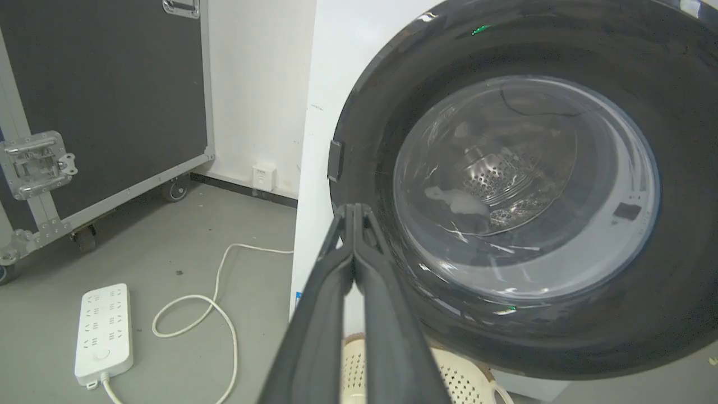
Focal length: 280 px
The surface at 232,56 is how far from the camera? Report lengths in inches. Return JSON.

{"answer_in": 39.2}

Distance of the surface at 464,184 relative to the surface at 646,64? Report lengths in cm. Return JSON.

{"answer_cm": 25.7}

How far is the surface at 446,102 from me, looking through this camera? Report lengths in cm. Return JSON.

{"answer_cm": 38.8}

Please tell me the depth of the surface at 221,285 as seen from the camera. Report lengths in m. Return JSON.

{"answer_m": 0.767}

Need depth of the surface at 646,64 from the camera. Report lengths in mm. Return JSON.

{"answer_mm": 279}

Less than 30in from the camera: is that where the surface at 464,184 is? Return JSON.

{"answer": true}

